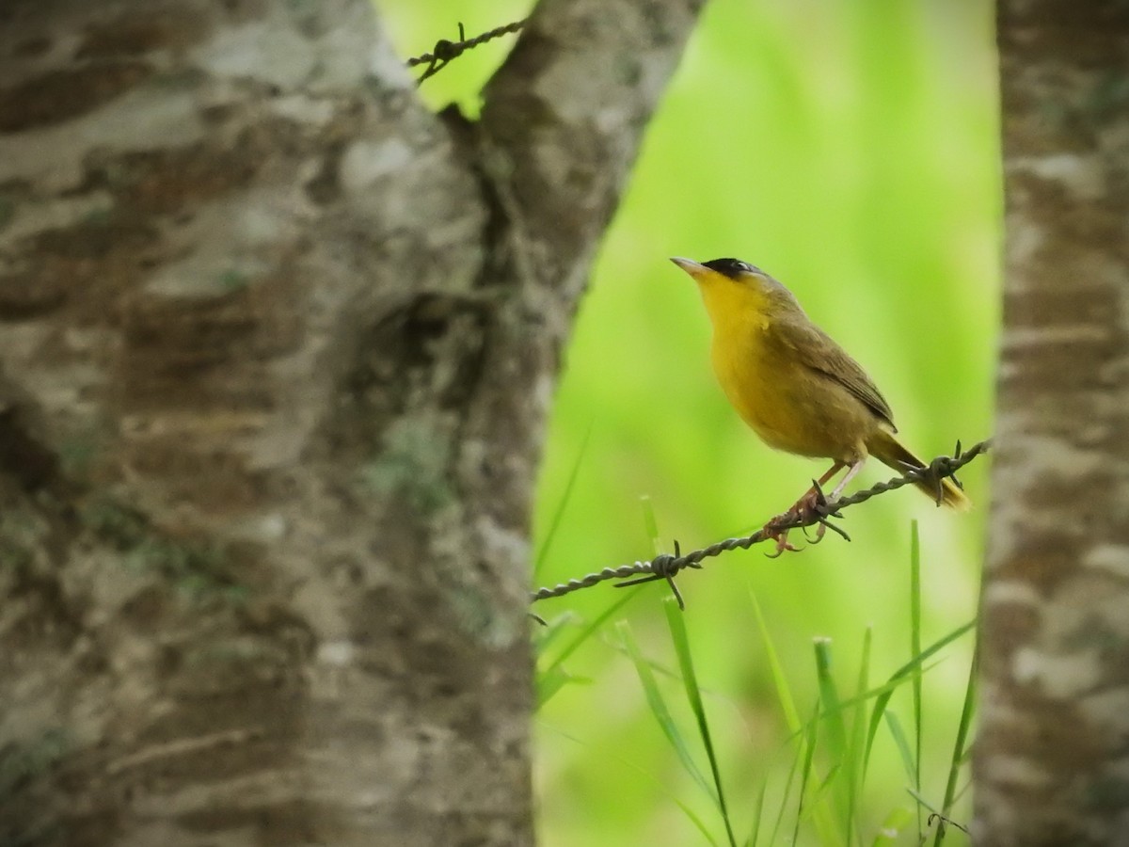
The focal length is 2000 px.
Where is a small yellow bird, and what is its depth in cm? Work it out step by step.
Location: (797, 382)
Opposite edges: (675, 258), (958, 508)
Size in the image = √((958 - 675)² + (508 - 258)²) = 378 px
True size ≈ 14.2 cm
Depth = focal length × true size / size in the image = 2000 × 14.2 / 378 = 75.1 cm
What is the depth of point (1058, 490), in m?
0.480
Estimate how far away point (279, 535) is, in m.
0.475
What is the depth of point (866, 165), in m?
0.899
